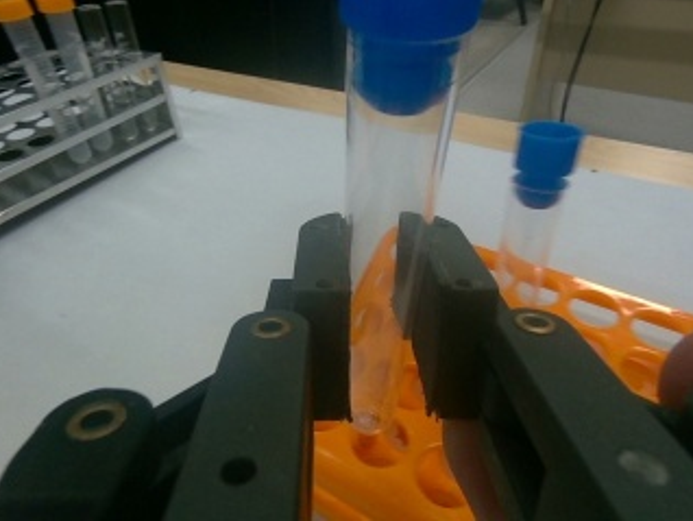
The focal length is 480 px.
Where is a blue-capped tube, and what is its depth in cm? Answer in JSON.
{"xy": [548, 138], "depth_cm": 11.9}
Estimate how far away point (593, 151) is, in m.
0.413
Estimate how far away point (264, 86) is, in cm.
56.8
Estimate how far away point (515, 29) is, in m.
3.053
